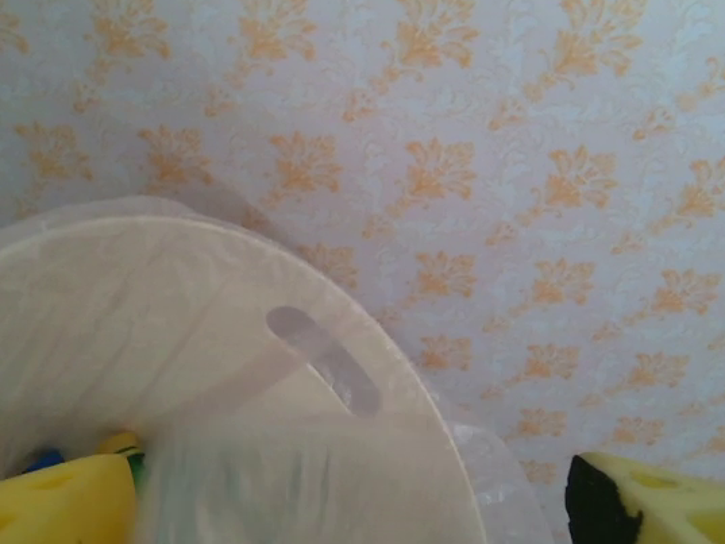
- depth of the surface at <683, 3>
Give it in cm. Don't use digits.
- thirty centimetres
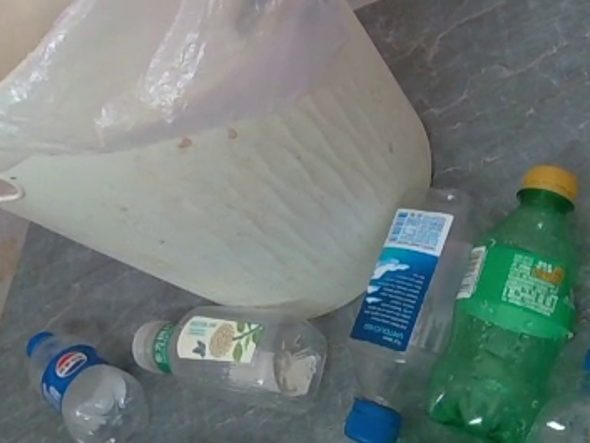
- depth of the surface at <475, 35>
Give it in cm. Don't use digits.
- fifty-two centimetres
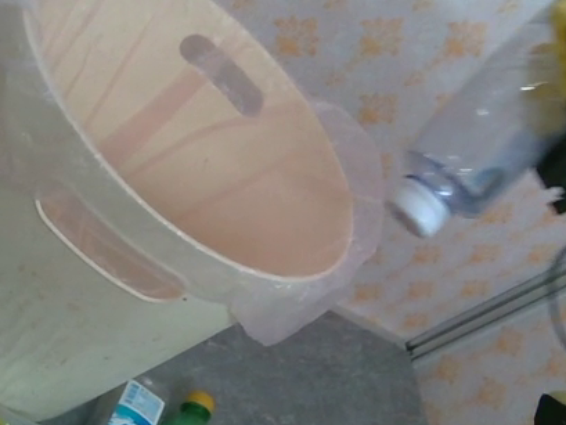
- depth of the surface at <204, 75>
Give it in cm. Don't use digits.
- forty-seven centimetres
